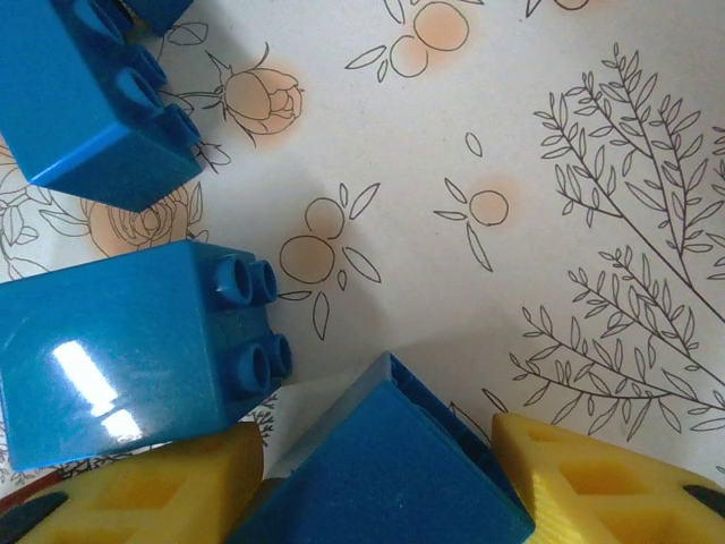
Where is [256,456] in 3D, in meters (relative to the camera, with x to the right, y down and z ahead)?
(-0.022, 0.036, 0.087)

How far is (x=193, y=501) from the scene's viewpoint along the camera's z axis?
61mm

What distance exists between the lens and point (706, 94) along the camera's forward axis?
0.311ft

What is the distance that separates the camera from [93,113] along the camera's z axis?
0.242 feet

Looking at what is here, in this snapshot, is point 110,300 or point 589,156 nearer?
point 110,300

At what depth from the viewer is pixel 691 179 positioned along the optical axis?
9.5 centimetres

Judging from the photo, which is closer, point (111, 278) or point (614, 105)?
point (111, 278)

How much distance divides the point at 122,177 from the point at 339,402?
2.50 inches

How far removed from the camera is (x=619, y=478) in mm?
69

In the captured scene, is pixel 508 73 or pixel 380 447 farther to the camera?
pixel 508 73

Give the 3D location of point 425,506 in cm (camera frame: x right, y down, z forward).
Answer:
(0.9, 3.7, 6.9)

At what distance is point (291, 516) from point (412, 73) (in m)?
0.093

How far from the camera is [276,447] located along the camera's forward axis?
0.330ft

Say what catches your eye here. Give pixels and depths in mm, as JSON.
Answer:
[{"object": "blue lego", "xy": [385, 477], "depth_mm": 69}]

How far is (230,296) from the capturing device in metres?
0.076

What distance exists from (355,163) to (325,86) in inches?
0.77

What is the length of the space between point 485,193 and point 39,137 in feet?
0.282

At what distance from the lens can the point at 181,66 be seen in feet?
0.348
